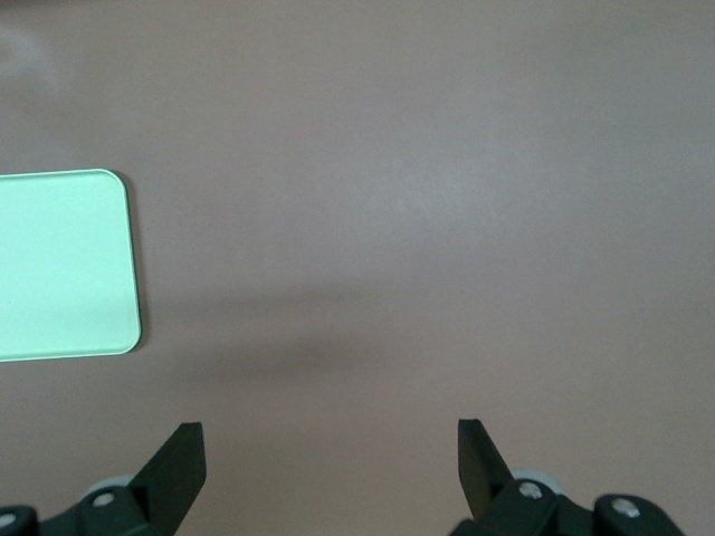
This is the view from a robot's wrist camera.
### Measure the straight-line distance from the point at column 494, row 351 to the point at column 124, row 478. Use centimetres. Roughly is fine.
58 cm

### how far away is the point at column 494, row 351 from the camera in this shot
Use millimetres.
618 mm

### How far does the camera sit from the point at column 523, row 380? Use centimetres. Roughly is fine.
62 cm

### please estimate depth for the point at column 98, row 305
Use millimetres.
618 mm

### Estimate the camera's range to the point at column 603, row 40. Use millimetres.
580 mm

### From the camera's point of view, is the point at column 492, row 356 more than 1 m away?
No

